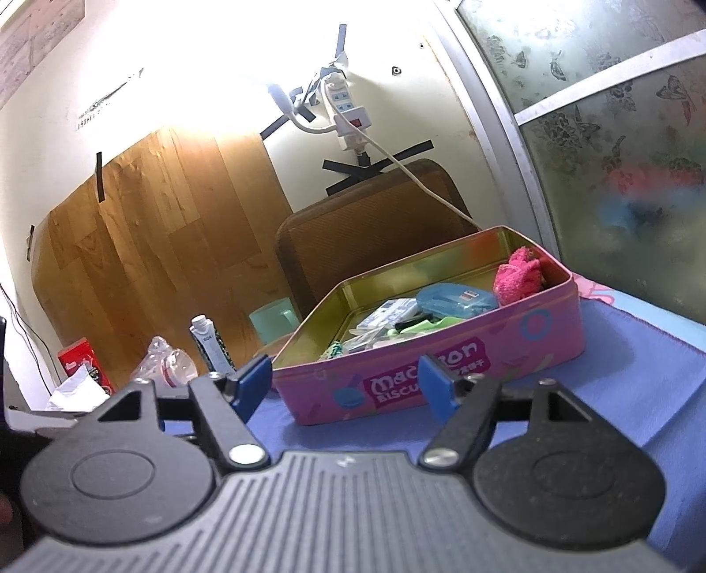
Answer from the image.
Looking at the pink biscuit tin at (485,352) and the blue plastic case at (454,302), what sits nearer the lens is the pink biscuit tin.
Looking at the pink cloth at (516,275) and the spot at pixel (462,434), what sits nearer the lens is the spot at pixel (462,434).
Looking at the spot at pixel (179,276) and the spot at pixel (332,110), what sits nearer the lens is the spot at pixel (332,110).
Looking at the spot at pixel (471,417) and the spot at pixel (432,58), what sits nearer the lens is the spot at pixel (471,417).
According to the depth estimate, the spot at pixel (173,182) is 595 millimetres from the camera.
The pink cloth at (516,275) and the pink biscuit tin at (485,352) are 132 millimetres apart.
